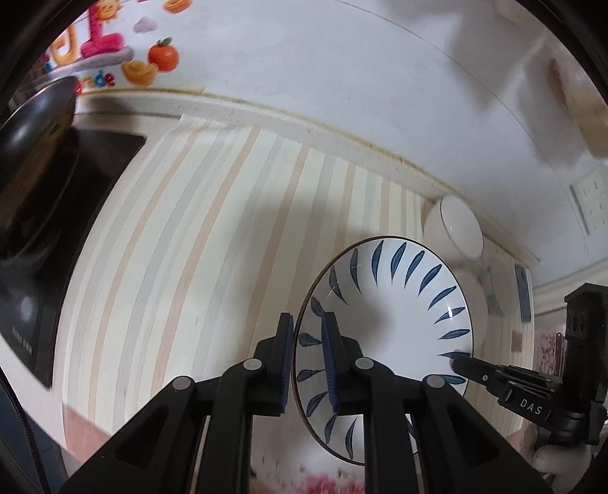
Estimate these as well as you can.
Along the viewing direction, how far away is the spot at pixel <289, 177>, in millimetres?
317 mm

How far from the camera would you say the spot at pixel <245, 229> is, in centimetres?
27.6 cm

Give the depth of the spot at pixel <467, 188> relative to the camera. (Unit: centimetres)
35.2 cm

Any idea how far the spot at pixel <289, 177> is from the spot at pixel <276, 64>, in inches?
6.8 in

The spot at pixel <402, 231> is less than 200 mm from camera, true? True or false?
false

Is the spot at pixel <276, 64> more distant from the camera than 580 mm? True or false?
false

